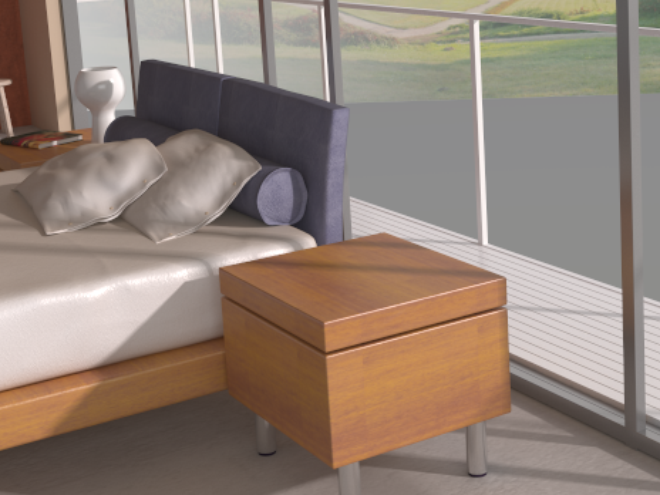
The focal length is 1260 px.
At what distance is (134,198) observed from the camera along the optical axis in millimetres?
4237

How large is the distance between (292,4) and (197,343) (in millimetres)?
21036

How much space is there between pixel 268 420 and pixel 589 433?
960mm

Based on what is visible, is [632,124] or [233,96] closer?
[632,124]

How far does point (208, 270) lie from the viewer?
12.3ft

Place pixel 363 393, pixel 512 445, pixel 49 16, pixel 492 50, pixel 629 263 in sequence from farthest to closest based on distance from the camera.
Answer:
pixel 492 50 → pixel 49 16 → pixel 512 445 → pixel 629 263 → pixel 363 393

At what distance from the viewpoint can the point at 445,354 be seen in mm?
3341

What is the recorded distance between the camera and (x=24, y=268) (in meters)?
3.79

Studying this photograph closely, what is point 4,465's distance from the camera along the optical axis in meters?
3.85

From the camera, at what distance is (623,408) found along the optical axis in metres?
3.75

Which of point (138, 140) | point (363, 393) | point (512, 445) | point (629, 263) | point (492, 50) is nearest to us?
point (363, 393)

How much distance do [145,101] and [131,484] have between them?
2.09m

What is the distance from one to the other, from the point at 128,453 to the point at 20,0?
188 inches

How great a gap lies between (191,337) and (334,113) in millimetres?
823

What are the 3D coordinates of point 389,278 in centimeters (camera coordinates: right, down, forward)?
(16, 8, 345)

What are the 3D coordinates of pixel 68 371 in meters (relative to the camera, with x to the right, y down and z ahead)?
(-0.73, 0.34, 3.63)

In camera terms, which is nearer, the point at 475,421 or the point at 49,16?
the point at 475,421

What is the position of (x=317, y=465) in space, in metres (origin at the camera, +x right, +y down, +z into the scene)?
(-0.03, 0.62, 3.68)

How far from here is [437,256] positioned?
143 inches

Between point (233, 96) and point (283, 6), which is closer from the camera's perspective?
point (233, 96)

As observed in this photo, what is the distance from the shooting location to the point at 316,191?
405 cm

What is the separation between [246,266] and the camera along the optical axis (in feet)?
12.0

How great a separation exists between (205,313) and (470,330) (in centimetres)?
85
